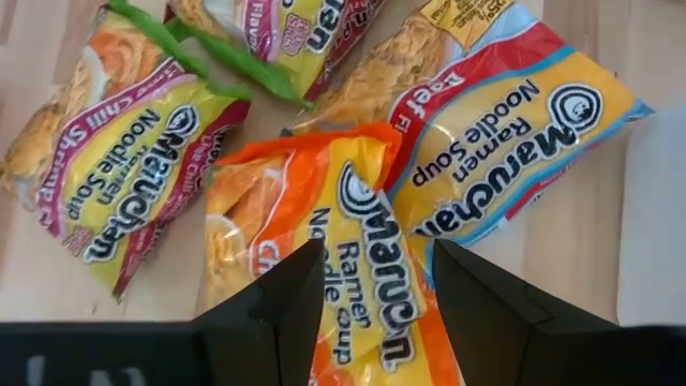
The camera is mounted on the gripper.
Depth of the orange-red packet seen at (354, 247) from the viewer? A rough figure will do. around 14 centimetres
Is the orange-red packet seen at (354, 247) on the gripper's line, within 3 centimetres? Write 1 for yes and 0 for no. 1
